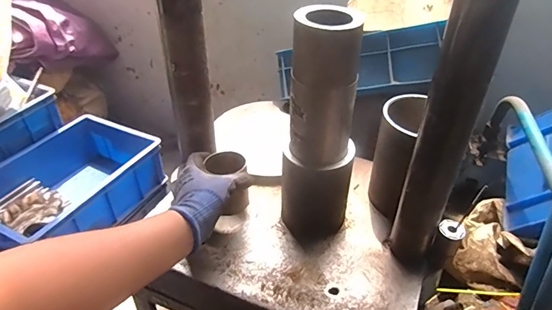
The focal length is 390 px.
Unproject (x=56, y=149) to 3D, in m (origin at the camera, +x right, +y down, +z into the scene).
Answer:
(-0.601, -0.017, 1.154)

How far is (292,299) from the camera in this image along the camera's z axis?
57.9 centimetres

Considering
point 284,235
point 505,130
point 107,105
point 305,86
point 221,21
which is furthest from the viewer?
point 107,105

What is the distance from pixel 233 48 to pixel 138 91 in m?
0.51

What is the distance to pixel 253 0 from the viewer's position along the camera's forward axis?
117.5cm

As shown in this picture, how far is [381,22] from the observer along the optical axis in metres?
0.80

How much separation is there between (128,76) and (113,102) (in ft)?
0.39

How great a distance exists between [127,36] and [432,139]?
123.9 centimetres

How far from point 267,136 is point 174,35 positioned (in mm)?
393

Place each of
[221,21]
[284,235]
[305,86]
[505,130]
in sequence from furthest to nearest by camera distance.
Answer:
[221,21] → [505,130] → [284,235] → [305,86]

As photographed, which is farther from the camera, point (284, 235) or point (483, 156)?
point (483, 156)

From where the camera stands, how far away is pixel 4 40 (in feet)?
3.19

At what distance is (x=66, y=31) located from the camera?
1.23 m

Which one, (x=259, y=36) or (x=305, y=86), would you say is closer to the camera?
(x=305, y=86)

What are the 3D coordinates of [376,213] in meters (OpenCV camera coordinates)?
(0.182, 0.105, 0.701)

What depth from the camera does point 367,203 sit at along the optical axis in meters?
0.72

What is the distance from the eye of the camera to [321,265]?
62.2 cm

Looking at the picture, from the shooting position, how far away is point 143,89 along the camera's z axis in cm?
159.2

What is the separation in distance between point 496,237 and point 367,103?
38.3cm

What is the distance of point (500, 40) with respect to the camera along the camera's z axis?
400 millimetres

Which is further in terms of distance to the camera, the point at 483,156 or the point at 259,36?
the point at 259,36

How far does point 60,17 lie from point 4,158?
46.0cm

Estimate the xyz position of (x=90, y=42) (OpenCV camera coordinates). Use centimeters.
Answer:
(-61.0, -37.7, 135.3)
